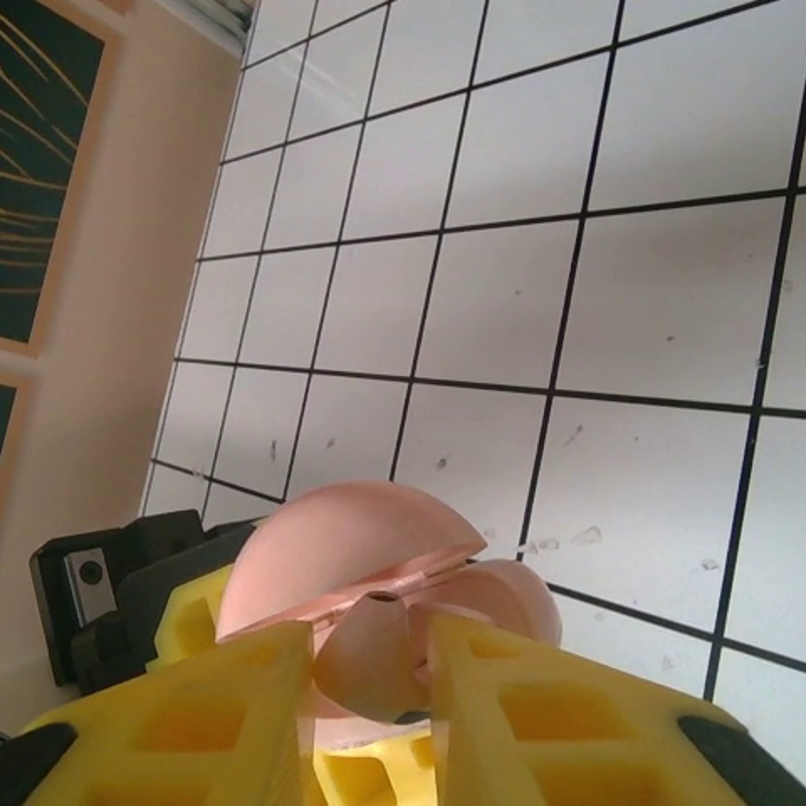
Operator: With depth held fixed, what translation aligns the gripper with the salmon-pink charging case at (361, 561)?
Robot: Left by 0.1 cm, up by 0.8 cm
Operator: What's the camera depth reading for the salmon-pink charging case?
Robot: Approx. 9.9 cm
